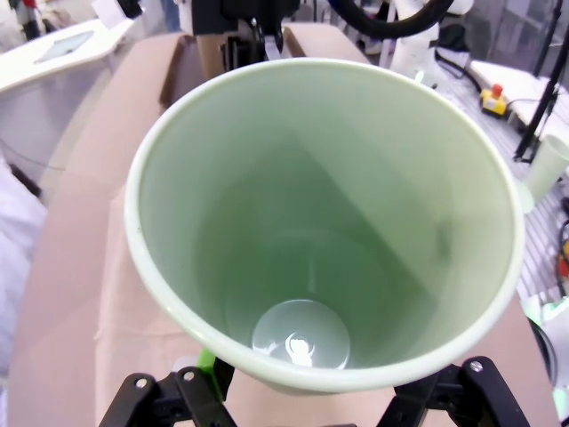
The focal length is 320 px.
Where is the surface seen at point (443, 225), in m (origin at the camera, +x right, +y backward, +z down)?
(0.059, -0.111, 0.002)

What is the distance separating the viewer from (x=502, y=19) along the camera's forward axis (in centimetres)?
247.5

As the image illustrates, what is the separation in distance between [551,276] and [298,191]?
645mm

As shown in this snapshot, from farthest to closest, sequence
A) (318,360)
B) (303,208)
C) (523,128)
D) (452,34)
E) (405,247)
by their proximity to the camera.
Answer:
(452,34)
(523,128)
(318,360)
(303,208)
(405,247)

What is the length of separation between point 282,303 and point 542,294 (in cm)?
55.4

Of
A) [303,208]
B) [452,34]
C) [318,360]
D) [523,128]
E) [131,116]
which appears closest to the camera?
[303,208]

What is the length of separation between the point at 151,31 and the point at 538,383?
4.41 metres

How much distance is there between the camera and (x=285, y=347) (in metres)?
0.18

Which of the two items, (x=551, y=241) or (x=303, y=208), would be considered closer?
(x=303, y=208)

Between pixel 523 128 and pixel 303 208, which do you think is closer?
pixel 303 208

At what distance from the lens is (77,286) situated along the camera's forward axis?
1.022ft

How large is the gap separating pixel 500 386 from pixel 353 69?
0.12 meters

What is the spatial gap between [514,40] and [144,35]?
443.9cm

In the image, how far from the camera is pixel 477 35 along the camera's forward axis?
2903mm

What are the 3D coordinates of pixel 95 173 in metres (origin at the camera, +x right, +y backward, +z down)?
(-0.285, -0.429, -0.068)

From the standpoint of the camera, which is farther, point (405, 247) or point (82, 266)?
point (82, 266)

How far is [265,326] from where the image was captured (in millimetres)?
190

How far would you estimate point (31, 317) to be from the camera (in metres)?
0.28

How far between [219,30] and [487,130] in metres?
0.88

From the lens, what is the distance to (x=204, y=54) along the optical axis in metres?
0.51

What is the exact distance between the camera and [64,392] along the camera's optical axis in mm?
234

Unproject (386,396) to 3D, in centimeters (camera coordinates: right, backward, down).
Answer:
(9.0, -24.7, 15.7)

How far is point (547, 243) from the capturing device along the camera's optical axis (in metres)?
0.54
